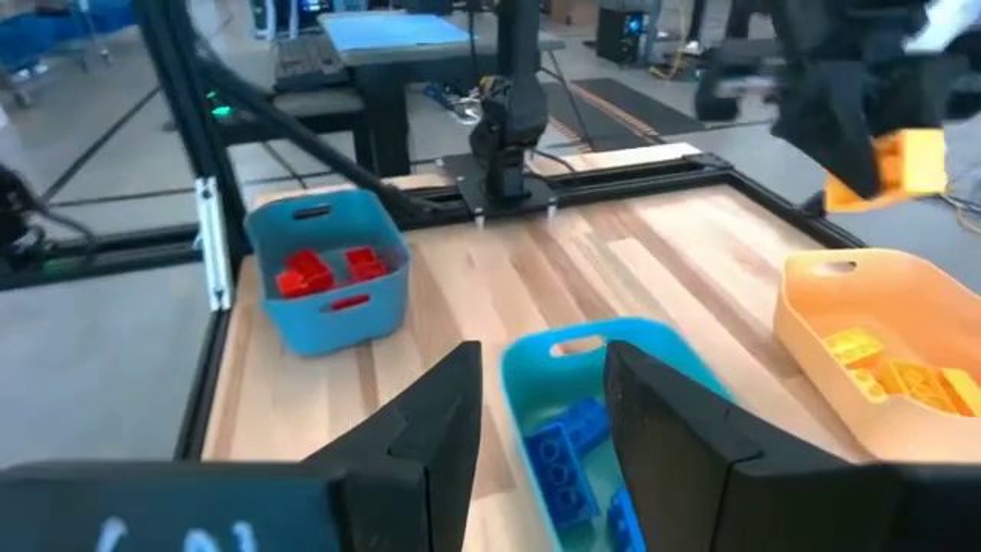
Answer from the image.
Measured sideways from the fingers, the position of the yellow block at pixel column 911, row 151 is 22.1 cm right.
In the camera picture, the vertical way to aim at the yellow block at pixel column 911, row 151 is up.
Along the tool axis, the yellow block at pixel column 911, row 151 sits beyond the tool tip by 18.7 cm.
